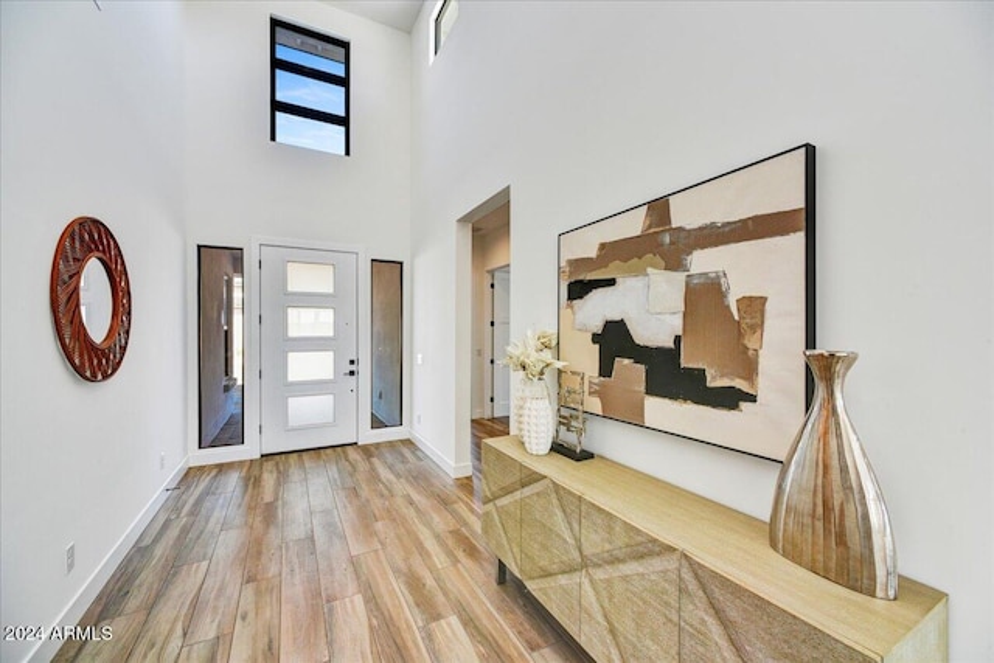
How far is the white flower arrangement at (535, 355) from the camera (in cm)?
205.3
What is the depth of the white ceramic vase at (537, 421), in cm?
193.8
